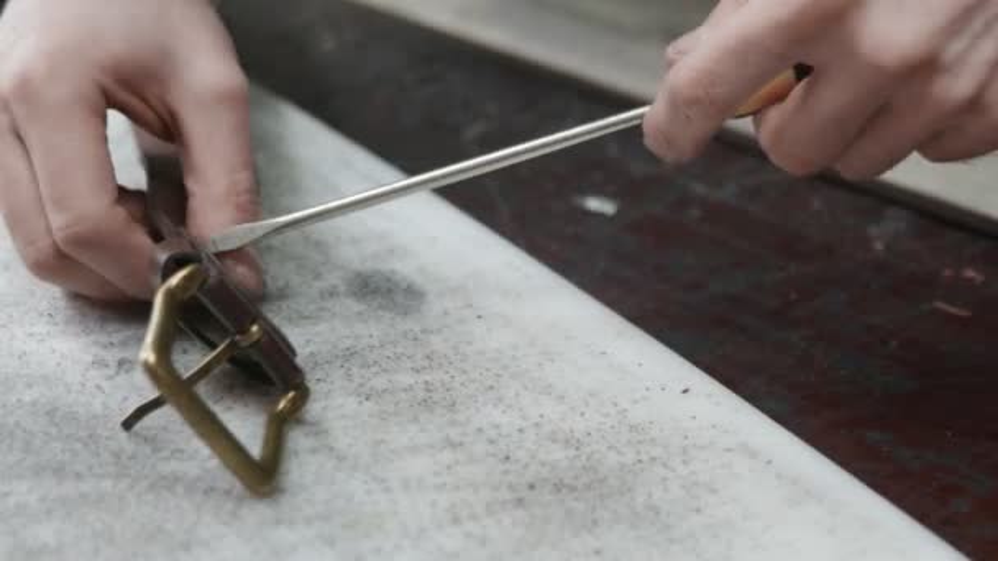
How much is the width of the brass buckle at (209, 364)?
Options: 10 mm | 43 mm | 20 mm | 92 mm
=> 43 mm
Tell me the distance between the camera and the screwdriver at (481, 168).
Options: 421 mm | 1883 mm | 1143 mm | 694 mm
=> 421 mm
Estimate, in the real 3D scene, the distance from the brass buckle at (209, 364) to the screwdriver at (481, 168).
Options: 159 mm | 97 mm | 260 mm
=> 97 mm
